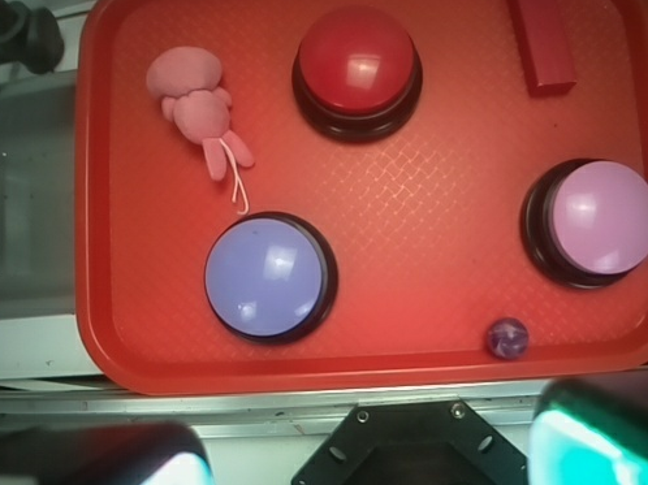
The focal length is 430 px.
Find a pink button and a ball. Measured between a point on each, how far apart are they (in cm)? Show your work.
Pink button: at (603, 217), depth: about 26.1 cm
Ball: at (505, 338), depth: about 27.1 cm
Gap across the image: about 9.6 cm
Depth gap = 27.1 - 26.1 = 1.0 cm
Total distance = sqrt(gap across the image^2 + depth gap^2) = sqrt(9.6^2 + 1.0^2) = 9.7 cm
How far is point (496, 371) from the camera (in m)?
0.280
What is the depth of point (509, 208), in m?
0.296
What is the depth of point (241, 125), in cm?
29.3
